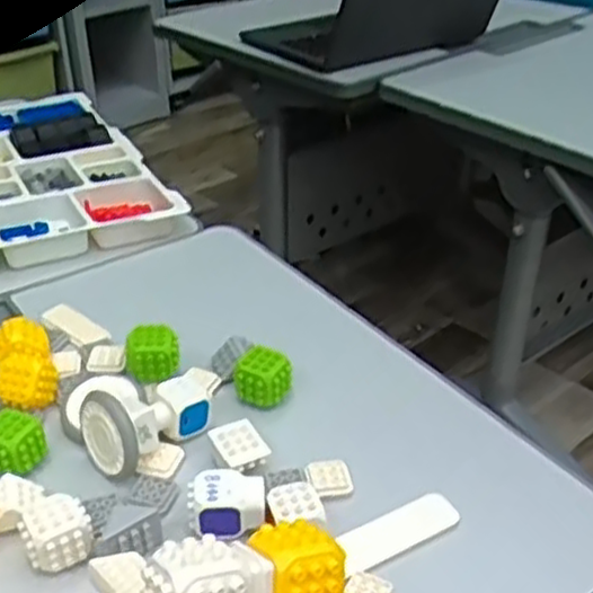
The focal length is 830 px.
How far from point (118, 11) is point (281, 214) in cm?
139.1

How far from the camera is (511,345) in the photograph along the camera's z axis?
1.261m

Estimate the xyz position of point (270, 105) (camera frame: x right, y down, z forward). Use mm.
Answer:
(-43, -305, 1368)

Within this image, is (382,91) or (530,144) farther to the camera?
(382,91)

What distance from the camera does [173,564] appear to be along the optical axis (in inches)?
11.40

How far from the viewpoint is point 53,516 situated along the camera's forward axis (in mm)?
463

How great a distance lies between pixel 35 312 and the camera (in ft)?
2.286

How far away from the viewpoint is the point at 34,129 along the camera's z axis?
0.945 metres

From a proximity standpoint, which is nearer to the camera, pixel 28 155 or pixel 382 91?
pixel 28 155

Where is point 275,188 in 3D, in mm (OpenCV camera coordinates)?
(-37, -188, 1486)

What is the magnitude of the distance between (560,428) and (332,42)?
890 millimetres

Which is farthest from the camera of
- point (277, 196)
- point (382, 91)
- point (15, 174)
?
point (277, 196)

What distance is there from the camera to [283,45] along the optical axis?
1.346m

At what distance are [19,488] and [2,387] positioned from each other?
10.2 cm

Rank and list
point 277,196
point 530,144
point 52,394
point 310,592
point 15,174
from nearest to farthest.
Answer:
1. point 310,592
2. point 52,394
3. point 15,174
4. point 530,144
5. point 277,196

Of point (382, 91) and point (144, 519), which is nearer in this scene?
point (144, 519)

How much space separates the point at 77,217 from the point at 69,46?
6.273ft

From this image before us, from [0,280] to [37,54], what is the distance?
6.339 feet

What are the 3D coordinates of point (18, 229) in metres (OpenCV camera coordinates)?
(-0.270, -0.065, 0.815)

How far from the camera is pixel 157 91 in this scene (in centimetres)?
274.3

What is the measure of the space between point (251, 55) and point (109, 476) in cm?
94.6

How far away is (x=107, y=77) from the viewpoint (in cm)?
269.3

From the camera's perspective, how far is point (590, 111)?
1276 millimetres
